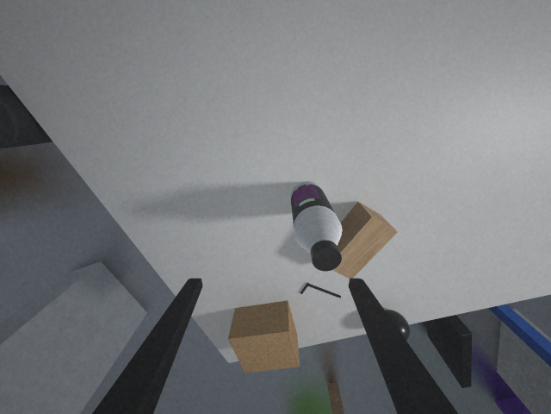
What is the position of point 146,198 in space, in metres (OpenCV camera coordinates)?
(-0.232, -0.015, 0.370)

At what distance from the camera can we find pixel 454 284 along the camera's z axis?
1.438 ft

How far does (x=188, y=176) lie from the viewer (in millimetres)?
351

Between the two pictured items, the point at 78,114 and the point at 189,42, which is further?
the point at 78,114

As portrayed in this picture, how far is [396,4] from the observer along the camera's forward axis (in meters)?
0.254

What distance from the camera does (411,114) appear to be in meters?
0.304

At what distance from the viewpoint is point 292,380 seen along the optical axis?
2056 millimetres

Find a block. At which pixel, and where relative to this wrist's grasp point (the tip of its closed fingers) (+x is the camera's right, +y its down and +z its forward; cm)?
[362,239], offset (13.7, 1.2, 21.8)

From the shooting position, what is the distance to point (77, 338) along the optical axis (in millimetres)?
1205

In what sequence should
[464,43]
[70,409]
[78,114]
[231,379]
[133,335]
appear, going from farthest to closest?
[231,379]
[133,335]
[70,409]
[78,114]
[464,43]

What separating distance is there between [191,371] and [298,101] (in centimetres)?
261.4

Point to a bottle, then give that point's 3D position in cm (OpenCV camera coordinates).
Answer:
(316, 225), at (4.6, 2.1, 23.2)

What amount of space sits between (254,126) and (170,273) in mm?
353

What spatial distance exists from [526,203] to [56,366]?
1949mm

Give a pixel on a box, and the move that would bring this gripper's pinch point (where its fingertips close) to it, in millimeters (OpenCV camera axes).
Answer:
[264,337], offset (-22, 221, 303)

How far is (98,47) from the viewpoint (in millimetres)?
279

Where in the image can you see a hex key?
(319, 289)

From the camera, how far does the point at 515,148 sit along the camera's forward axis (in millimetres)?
321

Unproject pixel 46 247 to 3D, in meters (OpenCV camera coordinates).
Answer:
(-1.597, 0.285, 1.432)

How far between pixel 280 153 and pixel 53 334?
5.383 feet

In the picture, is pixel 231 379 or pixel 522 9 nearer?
pixel 522 9
